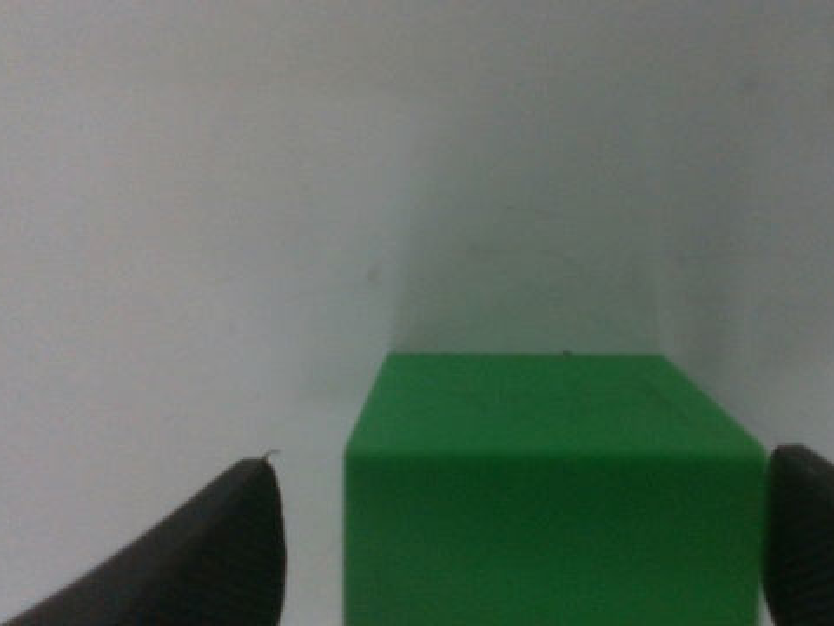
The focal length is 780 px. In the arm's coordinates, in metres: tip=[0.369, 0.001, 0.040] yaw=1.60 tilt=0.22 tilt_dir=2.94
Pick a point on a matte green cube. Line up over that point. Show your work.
Matte green cube: at (549, 487)
Spot straight below the gripper: (526, 506)
Gap right in the image ~ 0.001 m
Gap up in the image ~ 0.011 m
Image right, in the arm's axes = (cos(yaw), sin(yaw)) = (cos(1.60), sin(1.60)) = (-0.029, 1.000)
Image up, in the arm's axes = (-sin(yaw), cos(yaw)) = (-1.000, -0.029)
Move = gap right * image right + gap up * image up = 0.001 * (-0.029, 1.000) + 0.011 * (-1.000, -0.029) = (-0.011, 0.001) m
Goal = tip + move = (0.369, 0.001) + (-0.011, 0.001) = (0.358, 0.002) m
Length of the move = sqrt((-0.011)**2 + 0.001**2) = 0.011 m
Lined up before the move (within 0.02 m)? 0.011 < 0.02, so yes
